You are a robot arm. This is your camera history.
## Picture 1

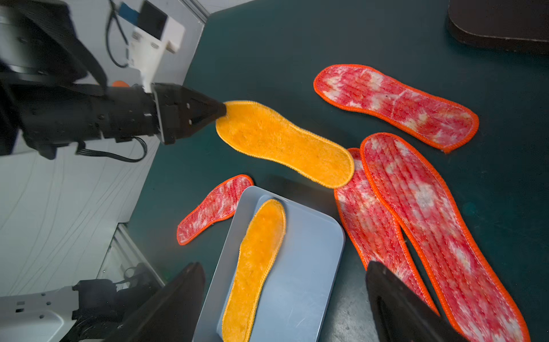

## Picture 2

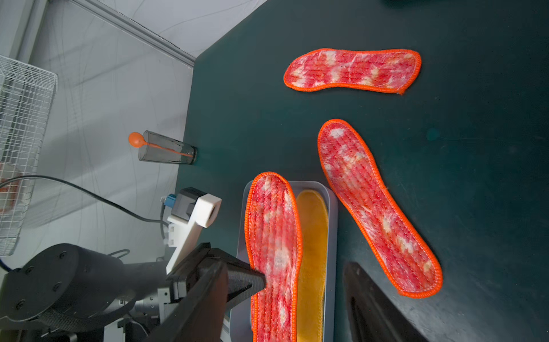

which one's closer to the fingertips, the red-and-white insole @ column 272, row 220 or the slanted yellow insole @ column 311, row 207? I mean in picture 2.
the red-and-white insole
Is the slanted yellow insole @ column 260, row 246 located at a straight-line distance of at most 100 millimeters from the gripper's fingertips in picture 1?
no
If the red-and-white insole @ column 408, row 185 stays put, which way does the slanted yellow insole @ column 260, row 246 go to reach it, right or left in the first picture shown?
right
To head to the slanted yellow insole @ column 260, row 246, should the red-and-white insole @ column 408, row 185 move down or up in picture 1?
down
